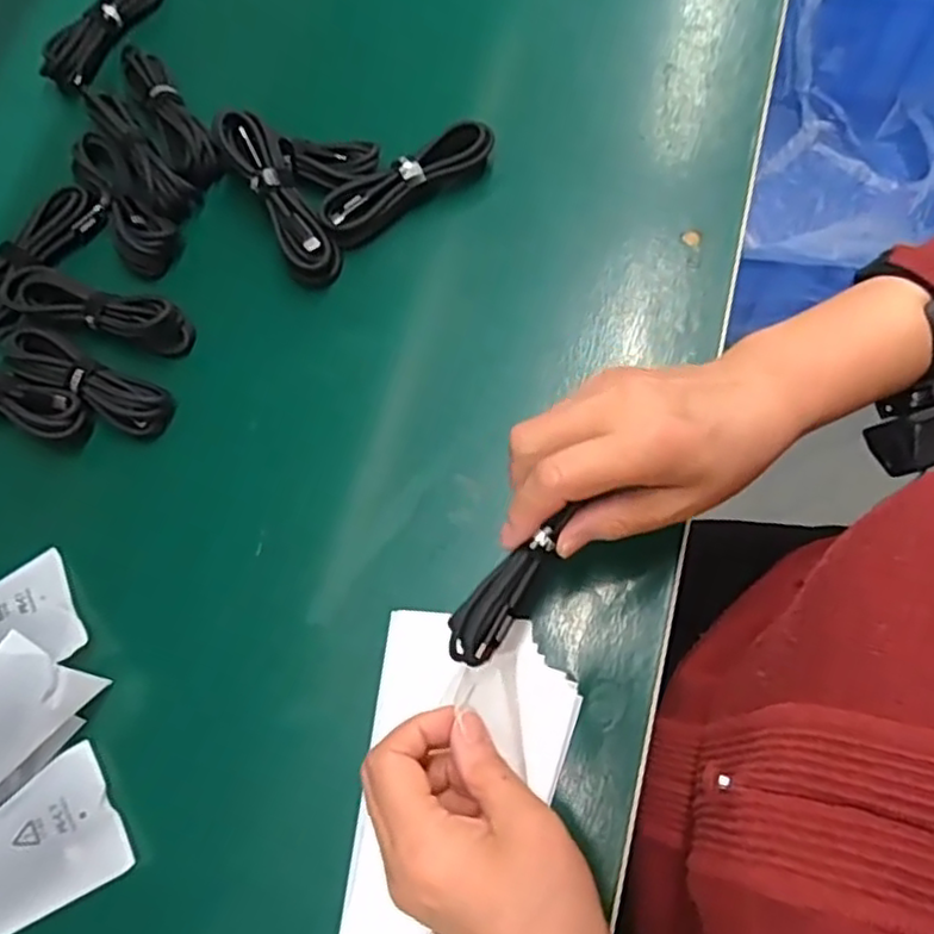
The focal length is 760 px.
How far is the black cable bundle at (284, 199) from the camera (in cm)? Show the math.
Edge pixels: (230, 110), (324, 287)
Physical size: about 11.7 cm
Size in pixels = sqrt((324 - 230)^2 + (287 - 110)^2) = 200 px
Depth = focal length * physical size / size in pixels = 760 * 11.7 / 200 = 44.5 cm
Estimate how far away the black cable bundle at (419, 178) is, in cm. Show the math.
Edge pixels: (328, 229), (493, 133)
Physical size: about 11.5 cm
Size in pixels = sqrt((493 - 328)^2 + (229 - 133)^2) = 191 px
Depth = focal length * physical size / size in pixels = 760 * 11.5 / 191 = 45.8 cm
